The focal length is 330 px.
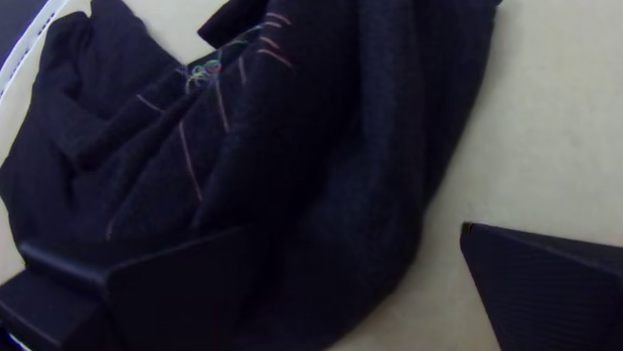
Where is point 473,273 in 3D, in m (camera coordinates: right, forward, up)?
(0.050, 0.092, -0.032)

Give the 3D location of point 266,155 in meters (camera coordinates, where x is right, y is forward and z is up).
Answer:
(-0.014, 0.101, 0.006)

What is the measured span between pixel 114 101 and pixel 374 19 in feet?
0.647

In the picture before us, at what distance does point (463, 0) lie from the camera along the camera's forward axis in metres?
0.117

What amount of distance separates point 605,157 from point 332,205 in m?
0.123

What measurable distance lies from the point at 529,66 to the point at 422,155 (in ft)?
0.282

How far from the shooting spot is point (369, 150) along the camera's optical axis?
0.355 feet

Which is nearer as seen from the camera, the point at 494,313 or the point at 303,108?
the point at 494,313

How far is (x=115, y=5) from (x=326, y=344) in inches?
15.30

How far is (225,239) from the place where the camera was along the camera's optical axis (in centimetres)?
8.6

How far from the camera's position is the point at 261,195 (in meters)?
0.103

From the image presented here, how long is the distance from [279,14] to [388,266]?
0.093 meters

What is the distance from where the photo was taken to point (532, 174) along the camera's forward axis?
0.114 metres

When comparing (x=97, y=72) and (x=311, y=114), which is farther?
(x=97, y=72)

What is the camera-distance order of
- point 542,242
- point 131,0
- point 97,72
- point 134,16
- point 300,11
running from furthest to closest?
point 131,0 > point 134,16 > point 97,72 > point 300,11 > point 542,242

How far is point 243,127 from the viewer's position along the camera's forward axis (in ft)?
0.313

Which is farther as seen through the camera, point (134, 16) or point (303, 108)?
point (134, 16)

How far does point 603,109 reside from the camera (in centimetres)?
10.8

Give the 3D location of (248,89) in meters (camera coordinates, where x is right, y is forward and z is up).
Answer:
(-0.020, 0.098, 0.026)

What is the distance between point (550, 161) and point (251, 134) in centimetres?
12.0

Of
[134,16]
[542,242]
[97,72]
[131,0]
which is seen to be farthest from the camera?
[131,0]

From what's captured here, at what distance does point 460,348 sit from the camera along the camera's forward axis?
10.2 cm

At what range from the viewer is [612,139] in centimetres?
10.3
